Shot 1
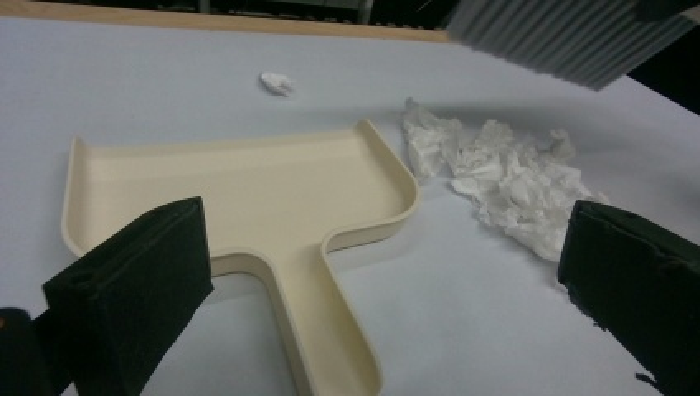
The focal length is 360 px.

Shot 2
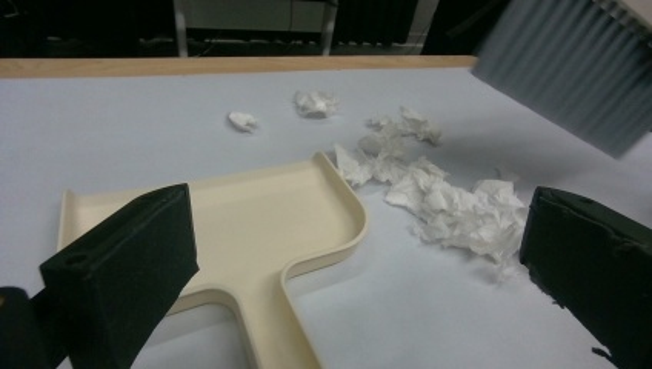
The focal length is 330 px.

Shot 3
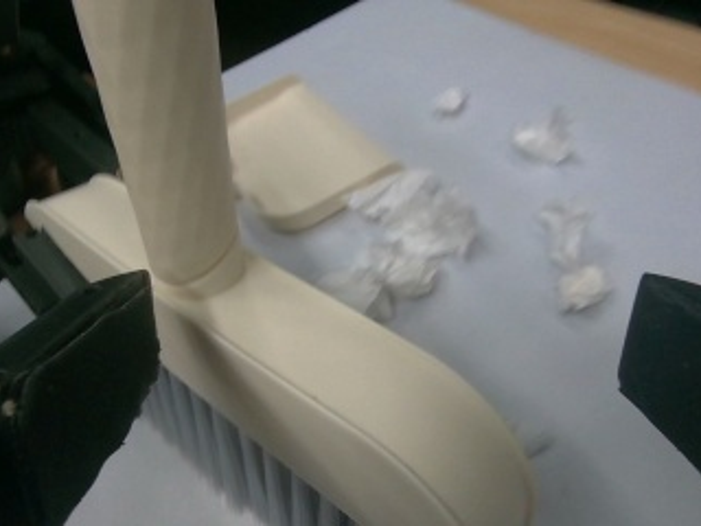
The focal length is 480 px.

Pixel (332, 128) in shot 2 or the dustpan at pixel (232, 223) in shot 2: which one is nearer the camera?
The dustpan at pixel (232, 223) in shot 2

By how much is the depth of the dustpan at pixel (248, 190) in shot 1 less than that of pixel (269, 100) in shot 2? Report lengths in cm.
15.4cm

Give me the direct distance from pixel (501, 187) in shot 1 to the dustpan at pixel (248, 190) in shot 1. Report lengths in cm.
15.7cm

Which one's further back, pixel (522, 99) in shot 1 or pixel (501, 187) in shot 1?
Pixel (522, 99) in shot 1

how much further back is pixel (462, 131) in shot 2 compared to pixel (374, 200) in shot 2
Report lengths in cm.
12.1cm

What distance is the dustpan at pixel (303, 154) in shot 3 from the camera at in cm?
36.9cm

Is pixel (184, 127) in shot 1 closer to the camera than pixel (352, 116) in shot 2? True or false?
True

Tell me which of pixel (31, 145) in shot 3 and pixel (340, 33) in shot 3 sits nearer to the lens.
Pixel (31, 145) in shot 3

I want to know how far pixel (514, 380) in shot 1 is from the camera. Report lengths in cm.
15.6cm

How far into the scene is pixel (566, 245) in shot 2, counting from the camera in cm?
7.4cm

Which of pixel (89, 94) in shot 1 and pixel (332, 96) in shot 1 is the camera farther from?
Pixel (332, 96) in shot 1

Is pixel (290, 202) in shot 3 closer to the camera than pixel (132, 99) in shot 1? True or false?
False

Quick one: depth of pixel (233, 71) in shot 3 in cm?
48.9cm

